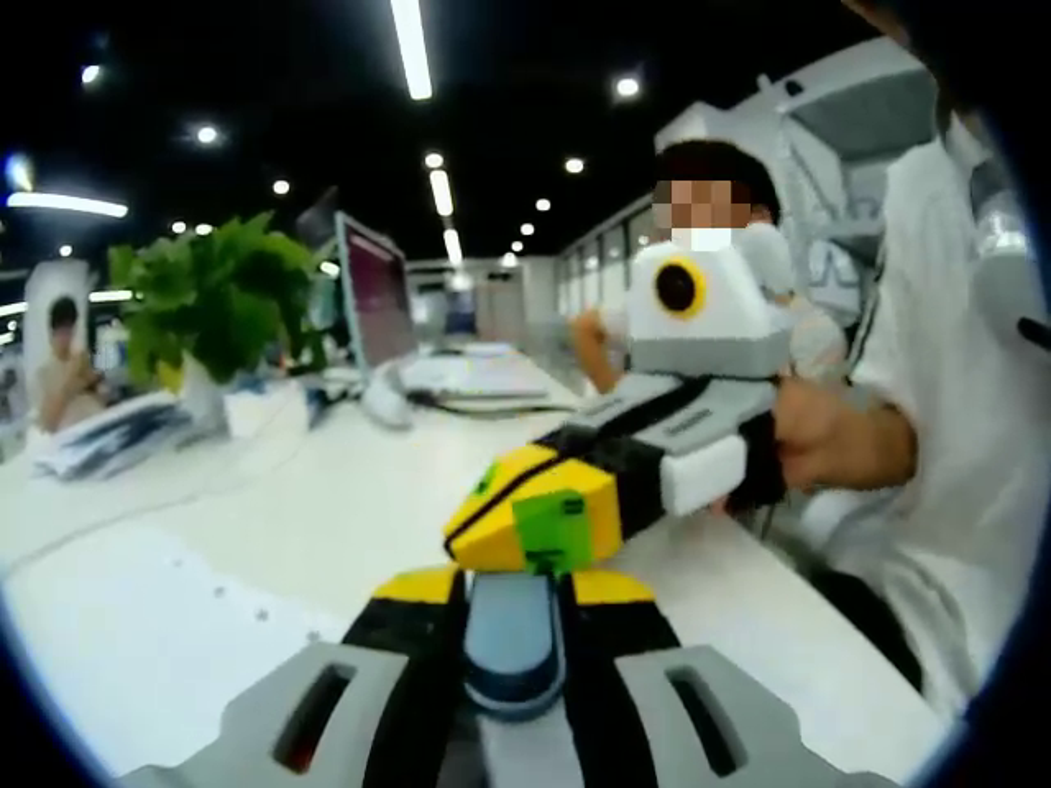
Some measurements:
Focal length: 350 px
The physical width of the green block at x=552, y=529 comes out to 1.9 cm.
From where the picture was taken, the green block at x=552, y=529 is about 9.0 cm away.
